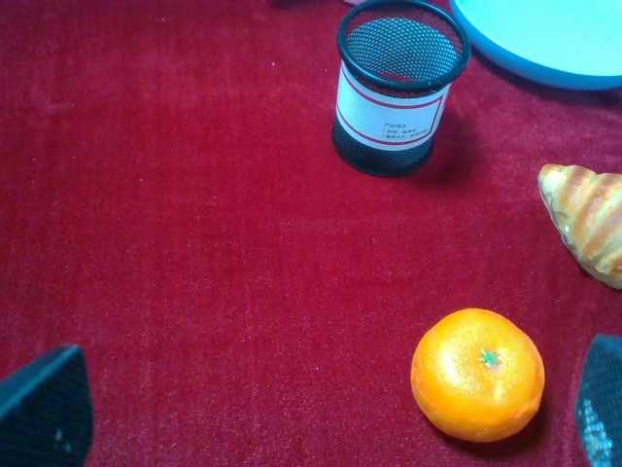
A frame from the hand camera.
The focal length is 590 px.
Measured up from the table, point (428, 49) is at 7.1 centimetres.
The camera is 35.4 centimetres above the table.
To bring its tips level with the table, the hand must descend 23.4 centimetres.
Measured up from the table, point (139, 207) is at 0.0 centimetres.
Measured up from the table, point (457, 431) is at 3.0 centimetres.
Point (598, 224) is 3.5 centimetres above the table.
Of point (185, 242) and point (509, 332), point (185, 242) is lower.
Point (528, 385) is 5.2 centimetres above the table.
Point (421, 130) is 4.5 centimetres above the table.
